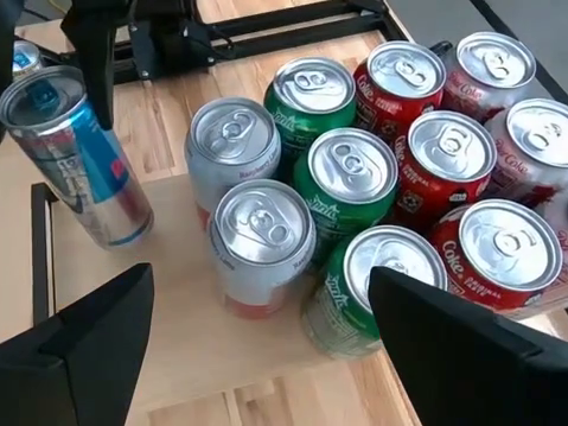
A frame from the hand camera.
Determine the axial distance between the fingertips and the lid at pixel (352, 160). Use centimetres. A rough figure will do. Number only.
13
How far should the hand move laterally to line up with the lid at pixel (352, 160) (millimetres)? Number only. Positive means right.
60
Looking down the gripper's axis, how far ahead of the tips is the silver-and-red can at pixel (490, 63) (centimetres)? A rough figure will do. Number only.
19
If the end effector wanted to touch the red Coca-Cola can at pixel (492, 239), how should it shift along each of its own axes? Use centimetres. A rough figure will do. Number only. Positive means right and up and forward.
(13, -3, 9)
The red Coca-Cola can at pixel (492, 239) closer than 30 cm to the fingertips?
Yes.
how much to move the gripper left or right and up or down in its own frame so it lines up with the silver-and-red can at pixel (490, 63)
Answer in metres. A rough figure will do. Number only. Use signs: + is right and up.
(0.17, 0.06)
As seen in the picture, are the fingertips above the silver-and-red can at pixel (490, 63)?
No.
